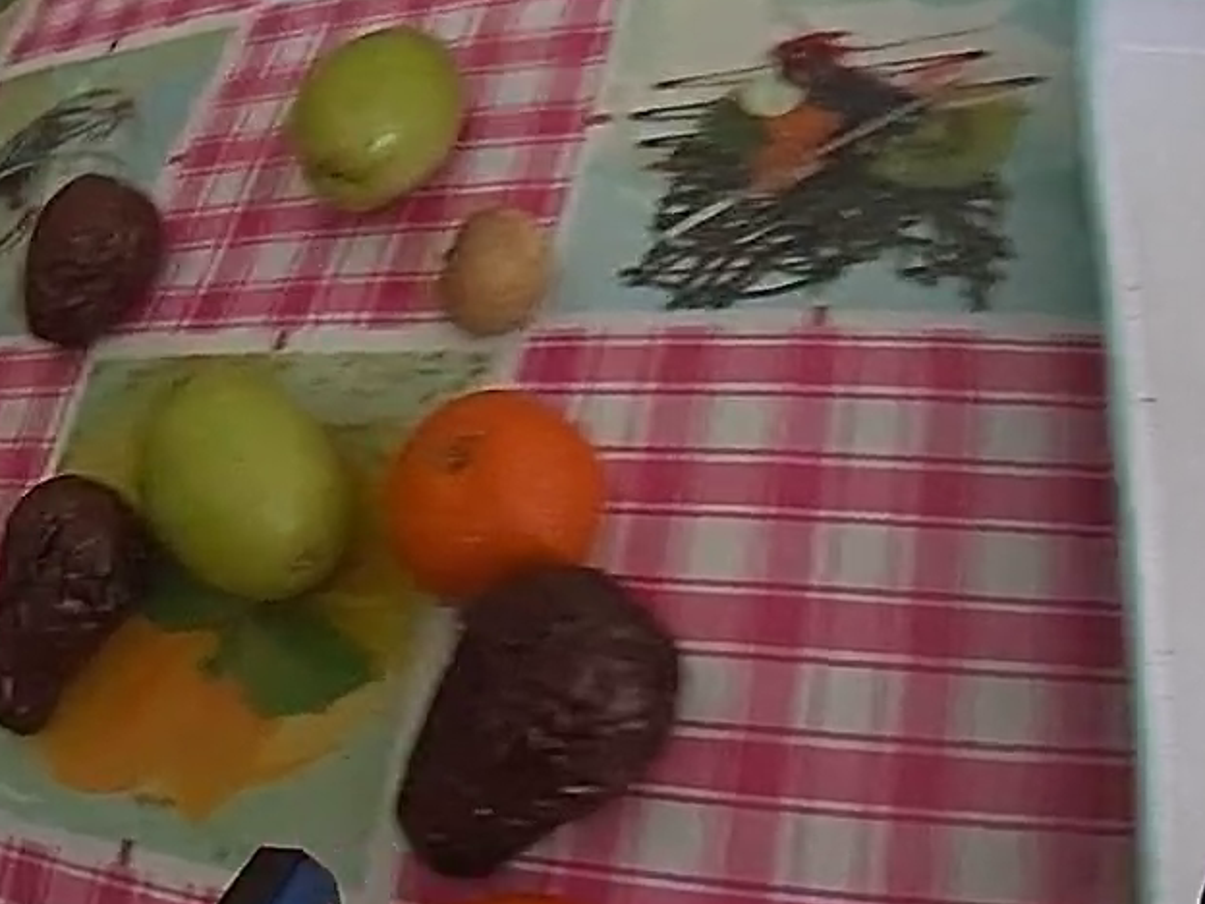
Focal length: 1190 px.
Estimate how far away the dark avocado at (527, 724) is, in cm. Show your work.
True size ≈ 3.7 cm
Opposite edges: (430, 691), (653, 768)
Apparent size = sqrt((653 - 430)^2 + (768 - 691)^2) = 236 px
Distance from the camera = focal length * true size / apparent size = 1190 * 3.7 / 236 = 18.7 cm
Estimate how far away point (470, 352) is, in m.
0.24
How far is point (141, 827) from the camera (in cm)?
20.4
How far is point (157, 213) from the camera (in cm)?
26.2
